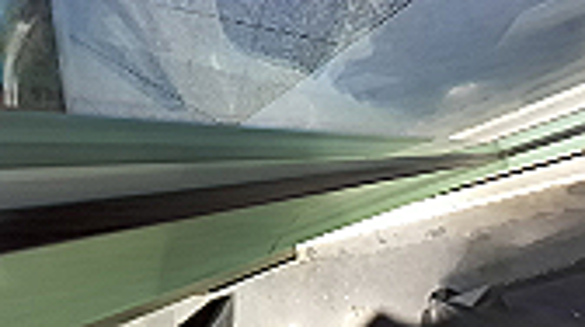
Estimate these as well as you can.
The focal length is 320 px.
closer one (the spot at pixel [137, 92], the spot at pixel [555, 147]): spot at pixel [137, 92]
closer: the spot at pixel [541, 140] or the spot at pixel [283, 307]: spot at pixel [541, 140]
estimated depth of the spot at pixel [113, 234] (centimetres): 11.8
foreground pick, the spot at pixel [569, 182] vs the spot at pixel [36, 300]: spot at pixel [36, 300]
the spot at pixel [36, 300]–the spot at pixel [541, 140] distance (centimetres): 80.5
